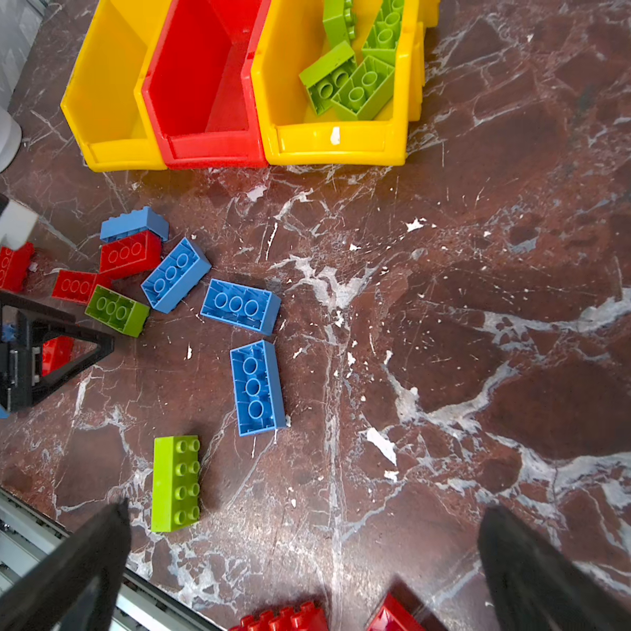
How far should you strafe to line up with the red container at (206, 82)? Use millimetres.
95 mm to the left

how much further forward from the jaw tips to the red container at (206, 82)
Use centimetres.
approximately 39.4 cm

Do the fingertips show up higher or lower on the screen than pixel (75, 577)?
higher

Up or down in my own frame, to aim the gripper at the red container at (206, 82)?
up

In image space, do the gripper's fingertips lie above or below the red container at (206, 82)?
below

